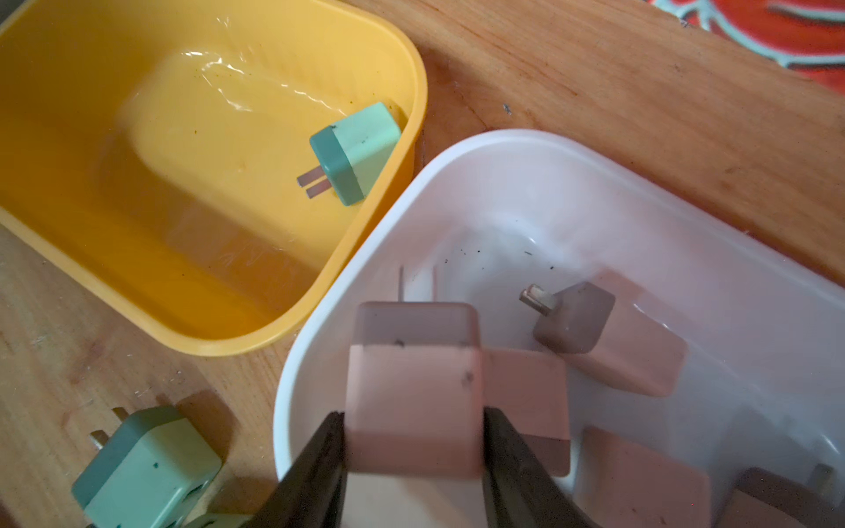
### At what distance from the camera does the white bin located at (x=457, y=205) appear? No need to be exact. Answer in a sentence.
From the look of it, the white bin located at (x=457, y=205) is 6 inches from the camera.

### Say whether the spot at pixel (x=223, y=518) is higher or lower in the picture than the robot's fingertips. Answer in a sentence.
In the picture, the spot at pixel (x=223, y=518) appears lower than the robot's fingertips.

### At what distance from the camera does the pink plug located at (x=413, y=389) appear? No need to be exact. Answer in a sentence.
From the look of it, the pink plug located at (x=413, y=389) is 3 inches from the camera.

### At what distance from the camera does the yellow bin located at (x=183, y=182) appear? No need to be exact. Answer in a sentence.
From the look of it, the yellow bin located at (x=183, y=182) is 8 inches from the camera.

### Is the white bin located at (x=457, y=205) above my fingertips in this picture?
Yes.

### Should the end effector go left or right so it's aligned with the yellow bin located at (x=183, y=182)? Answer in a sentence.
The side of the gripper that the yellow bin located at (x=183, y=182) is on is the left.

